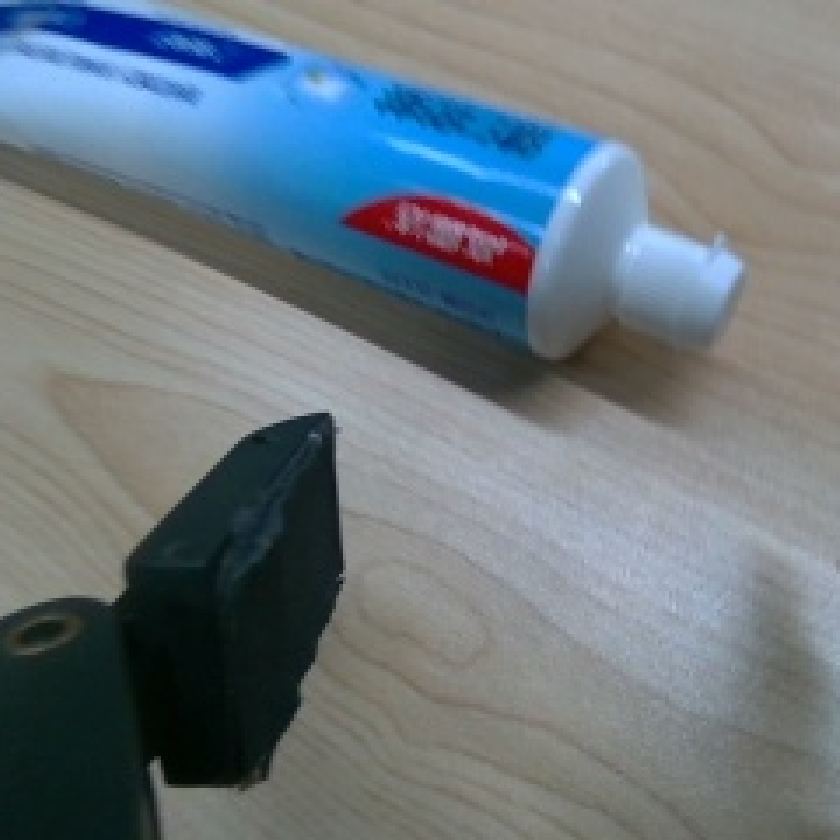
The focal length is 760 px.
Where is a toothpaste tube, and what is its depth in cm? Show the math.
Position in the image: (295, 166)
Opposite edges: (269, 240), (338, 61)
Size in the image = sqrt((338 - 269)**2 + (240 - 61)**2) = 192 px
Physical size ~ 3.5 cm
Distance from the camera = focal length * physical size / size in the image = 760 * 3.5 / 192 = 13.9 cm
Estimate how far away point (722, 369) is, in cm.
14.3
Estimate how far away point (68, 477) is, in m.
0.14
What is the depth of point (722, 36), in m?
0.18
